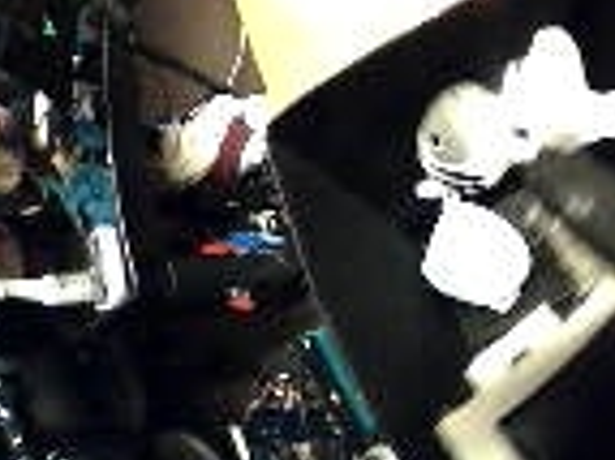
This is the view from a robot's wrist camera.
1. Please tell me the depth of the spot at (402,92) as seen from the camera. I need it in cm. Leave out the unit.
22.2
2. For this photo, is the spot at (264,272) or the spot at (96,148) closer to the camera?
spot at (96,148)
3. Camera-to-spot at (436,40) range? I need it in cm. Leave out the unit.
18.0
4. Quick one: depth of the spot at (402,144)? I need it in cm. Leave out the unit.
27.7
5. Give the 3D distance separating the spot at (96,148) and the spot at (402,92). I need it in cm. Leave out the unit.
77.5
